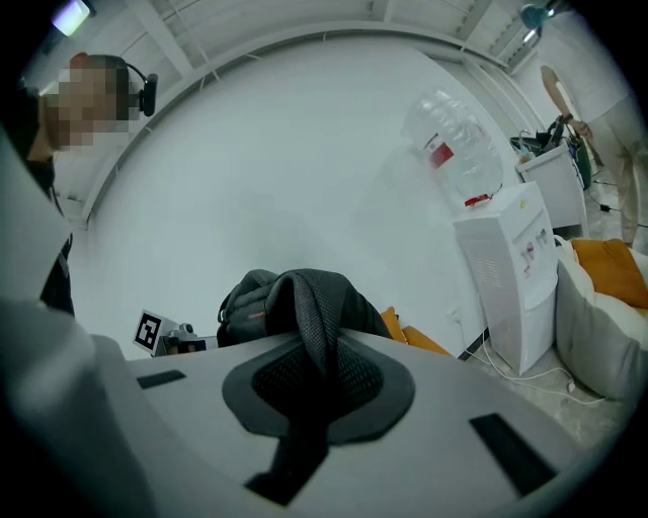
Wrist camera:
How far away from the viewer does the spot at pixel (361, 287) sit? A rough figure will do.
=> 65 cm
Distance of the spot at pixel (214, 132) from the lens? A rough figure will do.
=> 67 cm
Say the depth of the spot at pixel (359, 250). A rough figure will do.
=> 66 cm
How far from the camera would you say the spot at pixel (367, 288) is? A rough figure will do.
=> 65 cm
